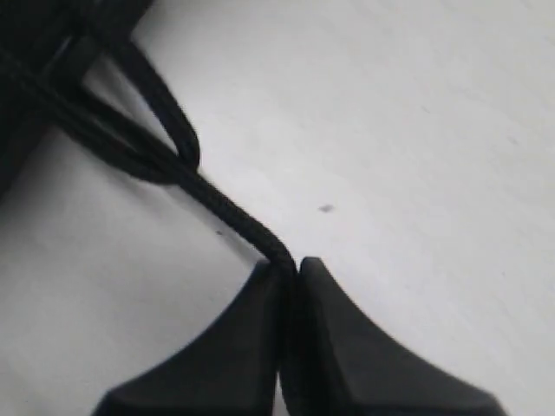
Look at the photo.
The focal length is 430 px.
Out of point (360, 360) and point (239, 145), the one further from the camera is point (239, 145).
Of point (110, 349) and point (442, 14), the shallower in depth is point (110, 349).
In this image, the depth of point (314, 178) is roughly seventeen centimetres.
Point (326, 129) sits seventeen centimetres from the camera.
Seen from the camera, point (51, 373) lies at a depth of fifteen centimetres.
